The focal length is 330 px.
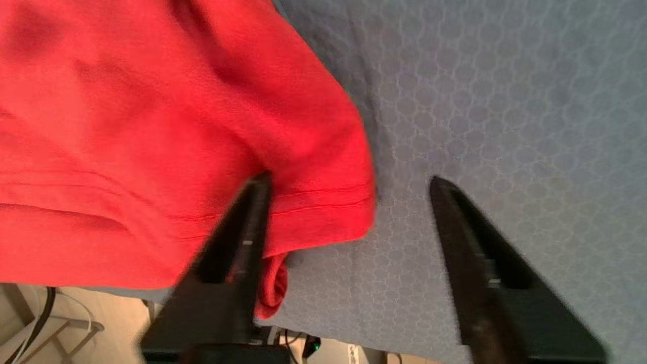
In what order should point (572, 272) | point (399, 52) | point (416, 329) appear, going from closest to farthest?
point (399, 52) < point (572, 272) < point (416, 329)

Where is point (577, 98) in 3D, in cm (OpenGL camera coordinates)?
(8.4, 2.8, -10.6)

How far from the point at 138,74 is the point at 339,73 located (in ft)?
0.23

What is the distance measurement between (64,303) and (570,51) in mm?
1767

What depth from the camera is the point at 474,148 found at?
0.396 ft

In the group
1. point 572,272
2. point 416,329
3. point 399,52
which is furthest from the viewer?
point 416,329

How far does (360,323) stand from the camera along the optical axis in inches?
7.63

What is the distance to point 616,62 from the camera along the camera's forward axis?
0.10 meters

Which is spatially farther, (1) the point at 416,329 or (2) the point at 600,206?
(1) the point at 416,329

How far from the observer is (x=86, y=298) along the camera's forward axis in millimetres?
1286

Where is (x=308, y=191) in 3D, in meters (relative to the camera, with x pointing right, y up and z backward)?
(-0.005, -0.003, -0.117)

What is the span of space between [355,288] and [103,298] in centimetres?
145.0

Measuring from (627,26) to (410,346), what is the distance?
184mm

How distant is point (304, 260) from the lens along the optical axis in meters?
0.17

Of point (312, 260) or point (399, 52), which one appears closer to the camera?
point (399, 52)

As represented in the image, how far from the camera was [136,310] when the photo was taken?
4.103 feet

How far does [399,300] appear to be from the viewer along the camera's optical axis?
16.9 cm

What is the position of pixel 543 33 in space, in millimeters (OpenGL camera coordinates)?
(69, 47, -101)

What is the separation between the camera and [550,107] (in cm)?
10.9

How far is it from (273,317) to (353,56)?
169 millimetres

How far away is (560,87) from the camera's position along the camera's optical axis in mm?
106

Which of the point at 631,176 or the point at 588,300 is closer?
the point at 631,176

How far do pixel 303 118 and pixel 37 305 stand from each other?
1832mm
